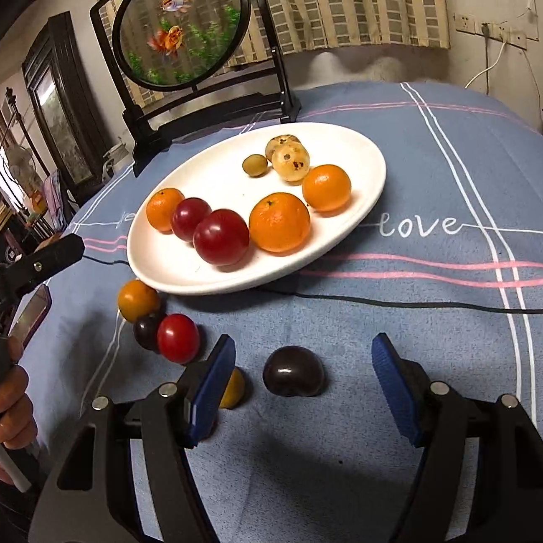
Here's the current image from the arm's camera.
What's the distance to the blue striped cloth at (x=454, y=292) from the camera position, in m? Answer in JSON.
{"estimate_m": 0.139}
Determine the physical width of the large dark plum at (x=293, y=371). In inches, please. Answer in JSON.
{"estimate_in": 1.2}
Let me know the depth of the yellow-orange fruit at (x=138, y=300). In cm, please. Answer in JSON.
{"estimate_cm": 16.2}
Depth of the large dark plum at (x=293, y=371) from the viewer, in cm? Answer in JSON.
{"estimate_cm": 11.8}
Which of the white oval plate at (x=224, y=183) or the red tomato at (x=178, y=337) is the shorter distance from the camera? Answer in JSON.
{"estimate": "red tomato"}
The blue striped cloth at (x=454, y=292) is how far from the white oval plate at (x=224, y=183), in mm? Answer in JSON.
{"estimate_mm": 257}
